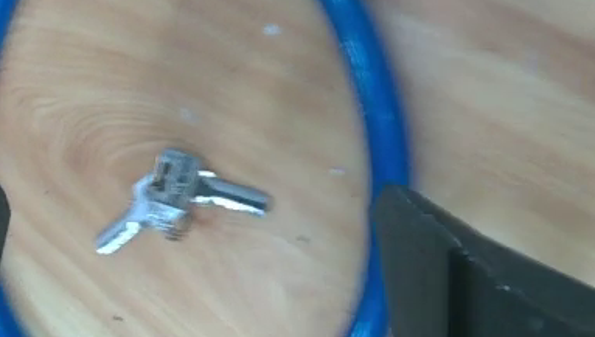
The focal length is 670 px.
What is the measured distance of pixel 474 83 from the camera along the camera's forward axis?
0.184 meters

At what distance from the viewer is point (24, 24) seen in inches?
9.39

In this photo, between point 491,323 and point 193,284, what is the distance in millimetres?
145

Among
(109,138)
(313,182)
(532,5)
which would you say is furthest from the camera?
(109,138)

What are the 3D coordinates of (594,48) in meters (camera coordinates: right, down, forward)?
(0.073, -0.030, 0.174)

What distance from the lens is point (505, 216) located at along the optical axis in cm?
18.5

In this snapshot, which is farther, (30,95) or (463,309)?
(30,95)

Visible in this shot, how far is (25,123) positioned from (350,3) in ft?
0.439

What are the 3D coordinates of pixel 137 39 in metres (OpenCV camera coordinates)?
(-0.055, -0.044, 0.221)

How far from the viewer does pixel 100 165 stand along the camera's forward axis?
231 mm

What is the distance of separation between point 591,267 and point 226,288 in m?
0.104

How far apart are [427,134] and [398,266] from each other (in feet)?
0.218

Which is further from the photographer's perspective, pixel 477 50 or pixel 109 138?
pixel 109 138

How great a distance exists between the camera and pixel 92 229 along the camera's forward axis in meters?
0.234

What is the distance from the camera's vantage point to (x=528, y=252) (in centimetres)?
18.4

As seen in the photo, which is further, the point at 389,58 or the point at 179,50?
the point at 179,50

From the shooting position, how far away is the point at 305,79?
0.201m

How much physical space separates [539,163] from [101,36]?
0.145 metres

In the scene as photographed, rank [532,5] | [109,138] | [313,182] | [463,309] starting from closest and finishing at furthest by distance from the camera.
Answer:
[463,309], [532,5], [313,182], [109,138]

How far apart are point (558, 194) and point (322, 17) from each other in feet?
0.261

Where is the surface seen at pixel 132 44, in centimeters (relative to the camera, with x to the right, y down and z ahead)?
(-5.7, -4.3, 22.2)

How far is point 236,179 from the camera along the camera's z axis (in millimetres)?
212

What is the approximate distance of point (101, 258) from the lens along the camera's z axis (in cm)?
23.4
